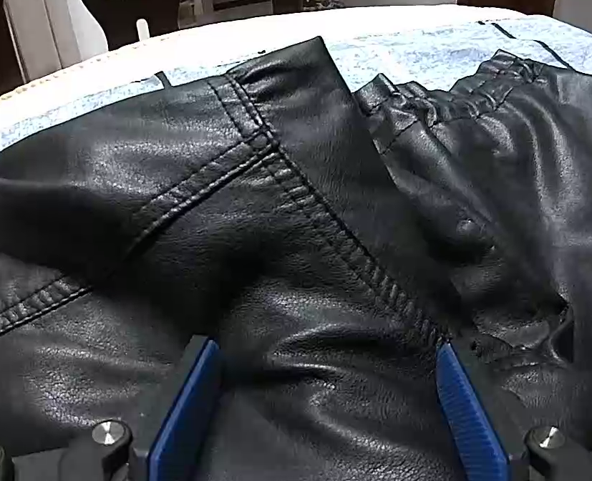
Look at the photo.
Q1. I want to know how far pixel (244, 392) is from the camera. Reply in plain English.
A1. Around 119 millimetres.

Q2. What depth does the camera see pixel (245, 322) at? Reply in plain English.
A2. The depth is 131 millimetres.

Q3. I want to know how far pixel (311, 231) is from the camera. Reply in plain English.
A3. Around 133 millimetres.

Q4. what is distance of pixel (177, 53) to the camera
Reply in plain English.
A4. It's 358 millimetres away.

